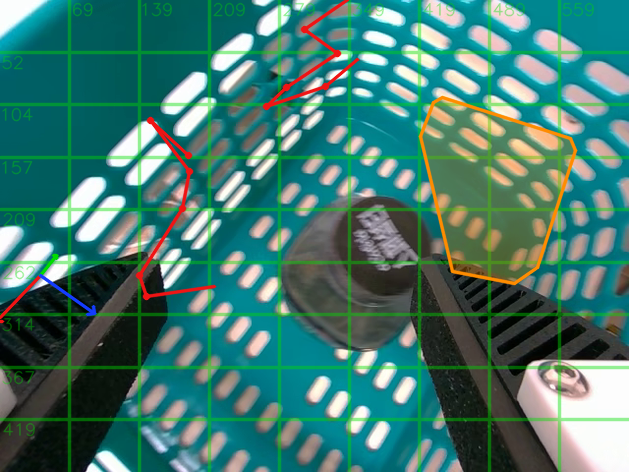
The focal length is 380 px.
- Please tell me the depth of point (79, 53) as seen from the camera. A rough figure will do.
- Estimated at 13 cm.
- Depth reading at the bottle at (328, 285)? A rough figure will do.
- Looks like 16 cm.
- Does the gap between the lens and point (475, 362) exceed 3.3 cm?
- Yes.
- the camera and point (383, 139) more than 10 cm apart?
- Yes.
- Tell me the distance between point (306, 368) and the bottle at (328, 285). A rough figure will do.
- About 15 cm apart.
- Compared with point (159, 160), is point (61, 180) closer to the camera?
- Yes.
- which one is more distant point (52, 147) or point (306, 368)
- Point (306, 368) sits farther back.
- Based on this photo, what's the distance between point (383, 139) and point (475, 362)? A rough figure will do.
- Just about 29 cm.
